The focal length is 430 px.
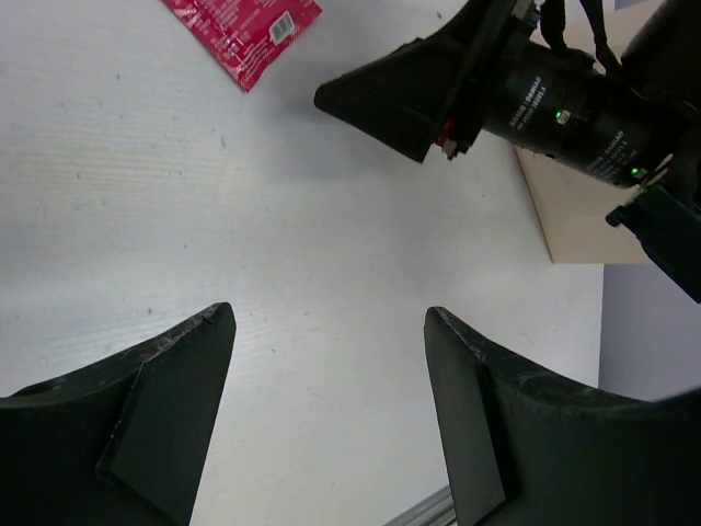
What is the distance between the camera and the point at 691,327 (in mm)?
635

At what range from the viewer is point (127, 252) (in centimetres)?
25.4

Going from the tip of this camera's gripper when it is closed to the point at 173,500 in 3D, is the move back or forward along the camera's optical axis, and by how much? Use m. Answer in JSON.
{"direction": "back", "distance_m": 0.049}

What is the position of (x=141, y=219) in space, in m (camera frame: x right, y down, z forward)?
(-0.120, -0.028, 0.257)

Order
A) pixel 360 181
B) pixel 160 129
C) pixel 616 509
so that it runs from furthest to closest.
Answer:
pixel 360 181 > pixel 160 129 > pixel 616 509

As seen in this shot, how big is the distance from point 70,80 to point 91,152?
0.038 metres

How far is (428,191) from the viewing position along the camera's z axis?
0.406 metres

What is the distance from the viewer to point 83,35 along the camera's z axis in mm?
231

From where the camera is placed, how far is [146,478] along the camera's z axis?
0.086 meters

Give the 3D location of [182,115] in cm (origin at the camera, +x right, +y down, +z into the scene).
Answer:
(-9.9, -9.4, 26.6)

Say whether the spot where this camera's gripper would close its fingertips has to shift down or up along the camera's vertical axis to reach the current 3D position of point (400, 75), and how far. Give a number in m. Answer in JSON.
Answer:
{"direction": "up", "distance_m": 0.125}

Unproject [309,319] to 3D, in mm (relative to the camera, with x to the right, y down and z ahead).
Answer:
(-26, 41, 337)

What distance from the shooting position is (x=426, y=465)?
0.441 meters

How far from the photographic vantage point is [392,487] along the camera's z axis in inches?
16.26

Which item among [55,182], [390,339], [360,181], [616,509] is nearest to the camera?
[616,509]

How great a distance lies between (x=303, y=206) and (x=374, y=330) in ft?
0.421

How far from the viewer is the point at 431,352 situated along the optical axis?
13.9cm

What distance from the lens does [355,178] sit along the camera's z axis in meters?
0.353

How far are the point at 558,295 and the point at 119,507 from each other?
60.2 centimetres

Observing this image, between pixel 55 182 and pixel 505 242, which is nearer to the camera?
pixel 55 182

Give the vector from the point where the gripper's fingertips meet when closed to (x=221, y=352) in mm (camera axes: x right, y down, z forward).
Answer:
(-33, 10, -12)

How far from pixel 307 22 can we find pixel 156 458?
30.6 cm

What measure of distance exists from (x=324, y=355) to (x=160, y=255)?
0.151 meters

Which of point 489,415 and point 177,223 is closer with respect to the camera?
point 489,415

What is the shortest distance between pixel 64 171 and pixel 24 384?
0.382 ft

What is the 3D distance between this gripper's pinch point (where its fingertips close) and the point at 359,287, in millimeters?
217

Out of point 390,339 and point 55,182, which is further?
point 390,339
